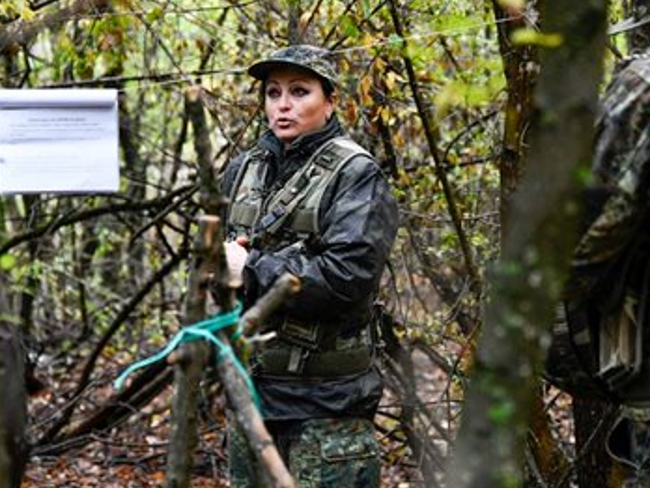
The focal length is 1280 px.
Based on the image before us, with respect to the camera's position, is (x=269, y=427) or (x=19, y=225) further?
(x=19, y=225)

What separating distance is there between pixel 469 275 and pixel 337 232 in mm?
944

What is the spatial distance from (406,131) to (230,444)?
8.45 ft

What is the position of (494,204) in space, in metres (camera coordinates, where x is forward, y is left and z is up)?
(6.19, -0.81, 0.19)

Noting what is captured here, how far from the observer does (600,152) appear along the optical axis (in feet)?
9.85

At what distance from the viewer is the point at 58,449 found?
6.64 m

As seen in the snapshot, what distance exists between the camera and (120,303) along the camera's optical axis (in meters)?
8.74

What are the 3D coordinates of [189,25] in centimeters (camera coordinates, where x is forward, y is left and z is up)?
(768, 82, 132)

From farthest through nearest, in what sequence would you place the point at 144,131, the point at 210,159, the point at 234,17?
the point at 144,131, the point at 234,17, the point at 210,159

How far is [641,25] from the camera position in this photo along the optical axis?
3.74 metres

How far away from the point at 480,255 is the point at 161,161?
132 inches

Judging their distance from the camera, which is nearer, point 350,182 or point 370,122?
point 350,182

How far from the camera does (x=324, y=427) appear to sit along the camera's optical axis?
4.28 m

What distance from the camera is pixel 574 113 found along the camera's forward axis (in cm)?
136

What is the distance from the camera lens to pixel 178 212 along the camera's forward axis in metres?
7.08

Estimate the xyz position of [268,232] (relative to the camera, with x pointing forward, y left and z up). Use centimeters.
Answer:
(440, 20, 4)

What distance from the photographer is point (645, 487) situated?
10.4 ft

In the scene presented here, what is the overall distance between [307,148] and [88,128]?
3.34 ft

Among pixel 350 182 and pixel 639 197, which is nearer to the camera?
pixel 639 197

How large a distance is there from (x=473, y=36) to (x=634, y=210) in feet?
12.6

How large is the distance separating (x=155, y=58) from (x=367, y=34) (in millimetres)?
2787

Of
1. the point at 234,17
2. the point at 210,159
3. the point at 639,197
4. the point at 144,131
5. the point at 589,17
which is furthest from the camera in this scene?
the point at 144,131

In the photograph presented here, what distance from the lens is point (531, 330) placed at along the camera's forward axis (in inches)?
54.3
